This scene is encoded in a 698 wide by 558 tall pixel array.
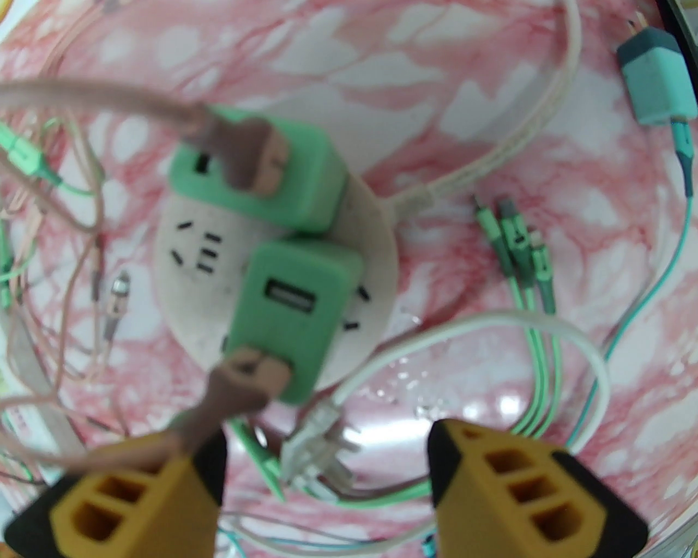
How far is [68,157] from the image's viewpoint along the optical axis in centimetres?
18.1

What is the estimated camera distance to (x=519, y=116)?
0.444 ft

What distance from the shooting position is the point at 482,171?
142 mm

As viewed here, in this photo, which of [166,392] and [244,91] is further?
[166,392]

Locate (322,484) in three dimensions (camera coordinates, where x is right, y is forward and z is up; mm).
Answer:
(-2, 148, -104)

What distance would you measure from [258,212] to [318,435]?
0.115m

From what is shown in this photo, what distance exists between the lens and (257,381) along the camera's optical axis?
71 millimetres

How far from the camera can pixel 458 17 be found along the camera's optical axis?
13.4 centimetres

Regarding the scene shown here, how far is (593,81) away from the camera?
124 mm

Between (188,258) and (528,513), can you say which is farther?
(188,258)

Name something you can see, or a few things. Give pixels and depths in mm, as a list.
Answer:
- round socket (185, 289): 140 mm

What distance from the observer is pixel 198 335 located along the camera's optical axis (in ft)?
0.465

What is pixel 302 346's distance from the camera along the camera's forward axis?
0.084 metres

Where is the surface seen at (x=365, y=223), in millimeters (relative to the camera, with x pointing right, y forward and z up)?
(13, 124, 14)

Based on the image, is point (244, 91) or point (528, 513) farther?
point (244, 91)

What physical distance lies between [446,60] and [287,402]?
5.93 inches

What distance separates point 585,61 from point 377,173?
0.131m

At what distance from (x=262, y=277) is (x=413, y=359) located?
0.098 metres
